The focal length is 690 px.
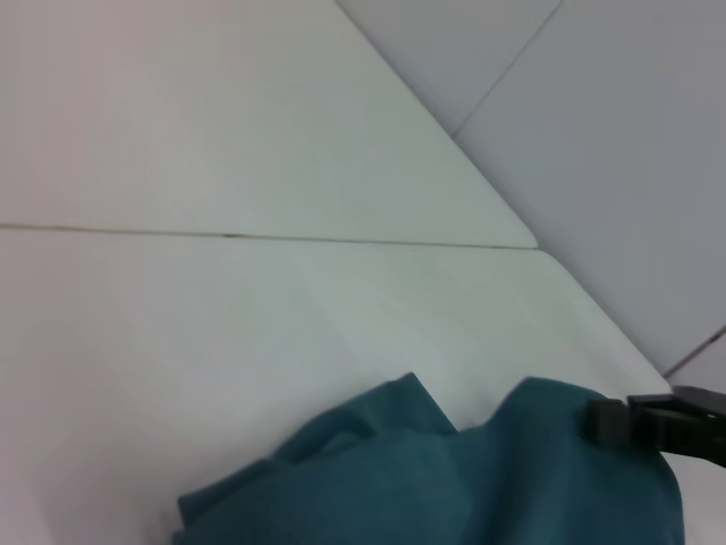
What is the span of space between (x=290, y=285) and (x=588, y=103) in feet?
1.64

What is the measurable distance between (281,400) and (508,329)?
0.28 meters

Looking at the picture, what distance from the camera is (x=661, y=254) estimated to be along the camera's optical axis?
73.4cm

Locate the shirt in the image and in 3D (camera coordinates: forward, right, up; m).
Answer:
(454,489), at (0.316, 0.045, -0.097)

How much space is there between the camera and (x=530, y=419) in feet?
1.26

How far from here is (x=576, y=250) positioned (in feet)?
2.60

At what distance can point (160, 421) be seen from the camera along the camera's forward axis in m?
0.30

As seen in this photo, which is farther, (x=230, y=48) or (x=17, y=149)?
(x=230, y=48)

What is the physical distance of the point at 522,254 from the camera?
73.8cm

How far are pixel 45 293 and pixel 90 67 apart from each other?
0.23m

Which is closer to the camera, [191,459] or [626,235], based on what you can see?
[191,459]

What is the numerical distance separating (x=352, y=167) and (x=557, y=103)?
311mm

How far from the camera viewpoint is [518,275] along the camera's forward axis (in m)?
0.69

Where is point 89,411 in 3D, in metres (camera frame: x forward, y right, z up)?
(0.286, -0.109, -0.055)

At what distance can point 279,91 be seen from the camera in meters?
0.65

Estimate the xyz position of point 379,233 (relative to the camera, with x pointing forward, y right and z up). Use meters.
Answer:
(0.568, 0.019, 0.036)

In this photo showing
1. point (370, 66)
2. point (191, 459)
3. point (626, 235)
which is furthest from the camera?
point (370, 66)

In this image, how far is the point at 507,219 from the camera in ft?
2.58
